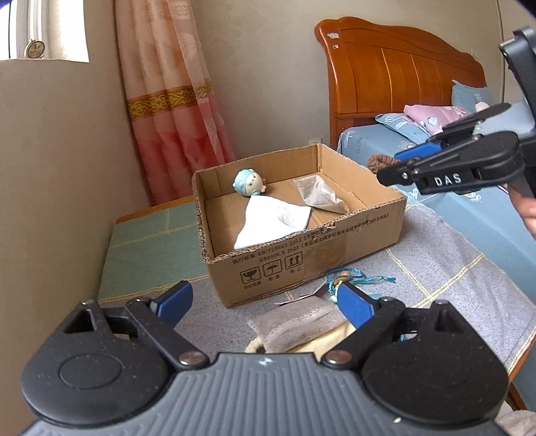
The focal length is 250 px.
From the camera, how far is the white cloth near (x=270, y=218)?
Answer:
Approx. 12.9 inches
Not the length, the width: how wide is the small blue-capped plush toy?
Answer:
Approx. 2.1 inches
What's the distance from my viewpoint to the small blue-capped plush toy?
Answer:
Approx. 16.3 inches
